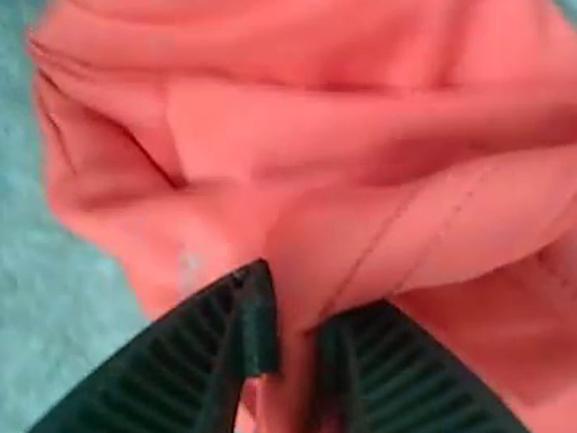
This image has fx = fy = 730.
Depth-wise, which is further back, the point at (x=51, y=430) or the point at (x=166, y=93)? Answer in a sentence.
Depth comparison of the point at (x=51, y=430) and the point at (x=166, y=93): the farther is the point at (x=166, y=93).
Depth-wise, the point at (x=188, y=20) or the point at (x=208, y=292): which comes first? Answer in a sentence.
From the camera's viewpoint, the closer of the point at (x=188, y=20) and the point at (x=208, y=292) is the point at (x=208, y=292).
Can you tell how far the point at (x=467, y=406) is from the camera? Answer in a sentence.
The point at (x=467, y=406) appears at a camera distance of 95 mm.
